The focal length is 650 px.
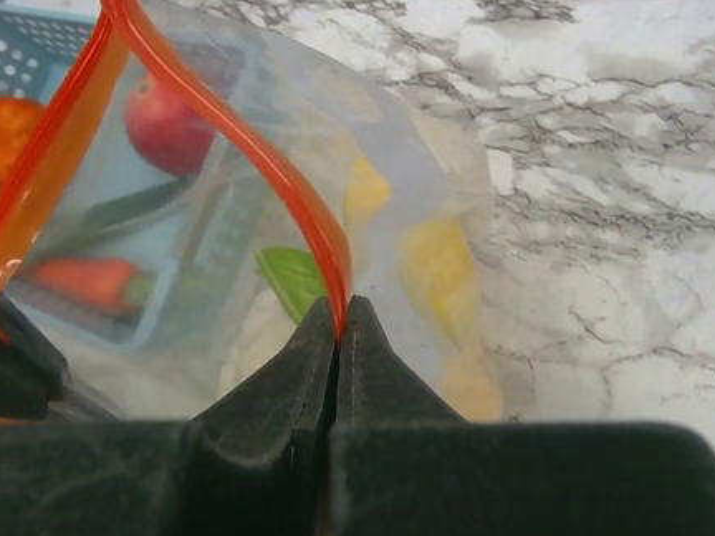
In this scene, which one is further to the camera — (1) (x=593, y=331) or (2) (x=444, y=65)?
(2) (x=444, y=65)

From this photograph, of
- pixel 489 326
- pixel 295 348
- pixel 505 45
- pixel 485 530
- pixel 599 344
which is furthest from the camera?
pixel 505 45

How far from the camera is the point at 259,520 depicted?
5.4 centimetres

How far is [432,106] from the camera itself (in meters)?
0.441

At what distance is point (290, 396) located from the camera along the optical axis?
92 mm

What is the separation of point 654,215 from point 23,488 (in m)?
0.390

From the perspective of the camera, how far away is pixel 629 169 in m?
0.383

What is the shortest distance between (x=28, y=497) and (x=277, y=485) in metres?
0.018

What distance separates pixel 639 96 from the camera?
1.280ft

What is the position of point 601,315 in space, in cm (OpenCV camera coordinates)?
(14.0, 2.7, 37.2)

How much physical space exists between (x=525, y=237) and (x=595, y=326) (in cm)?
6.7

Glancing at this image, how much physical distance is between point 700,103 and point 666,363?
15.6 centimetres

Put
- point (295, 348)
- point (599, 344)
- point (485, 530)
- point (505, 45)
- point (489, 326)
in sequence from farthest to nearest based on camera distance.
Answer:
point (505, 45) → point (489, 326) → point (599, 344) → point (295, 348) → point (485, 530)

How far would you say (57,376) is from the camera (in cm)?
17.7

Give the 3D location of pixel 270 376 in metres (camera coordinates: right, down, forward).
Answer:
(-0.013, 0.016, 0.100)

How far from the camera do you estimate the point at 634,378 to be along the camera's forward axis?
0.359m

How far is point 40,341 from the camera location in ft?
0.586

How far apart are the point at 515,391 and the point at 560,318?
50 millimetres

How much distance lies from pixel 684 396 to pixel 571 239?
10.6 cm

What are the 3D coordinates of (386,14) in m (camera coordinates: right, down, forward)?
(0.021, -0.189, 0.472)

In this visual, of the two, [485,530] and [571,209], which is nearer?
[485,530]

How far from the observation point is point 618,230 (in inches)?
14.90
